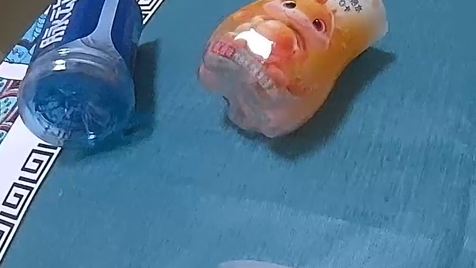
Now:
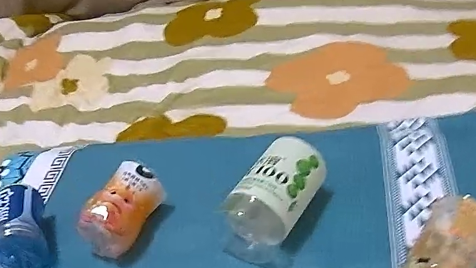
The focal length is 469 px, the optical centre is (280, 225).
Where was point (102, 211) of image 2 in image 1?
[262, 39]
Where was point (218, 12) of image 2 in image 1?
out of view
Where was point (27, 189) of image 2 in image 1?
out of view
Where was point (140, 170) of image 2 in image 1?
out of view
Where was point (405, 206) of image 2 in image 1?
out of view
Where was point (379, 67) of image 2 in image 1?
out of view
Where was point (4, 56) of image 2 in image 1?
out of view
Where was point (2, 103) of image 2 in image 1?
out of view
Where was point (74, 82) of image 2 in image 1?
out of view
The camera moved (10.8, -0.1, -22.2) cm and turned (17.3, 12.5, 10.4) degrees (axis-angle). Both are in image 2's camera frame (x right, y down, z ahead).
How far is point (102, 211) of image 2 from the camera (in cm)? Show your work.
Match in image 1: (262, 39)
Lens distortion: too large to triangulate
Depth by eye ≈ 41.5 cm
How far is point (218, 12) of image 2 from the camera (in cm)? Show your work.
Match in image 1: out of view, so can't triangulate
Depth by eye ≈ 120.3 cm
